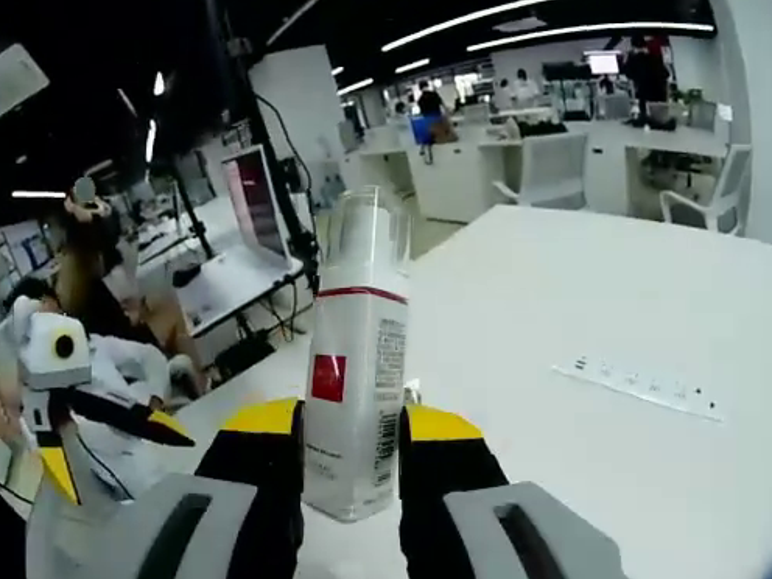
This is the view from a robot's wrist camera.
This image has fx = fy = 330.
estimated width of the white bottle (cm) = 3
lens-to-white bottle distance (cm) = 10
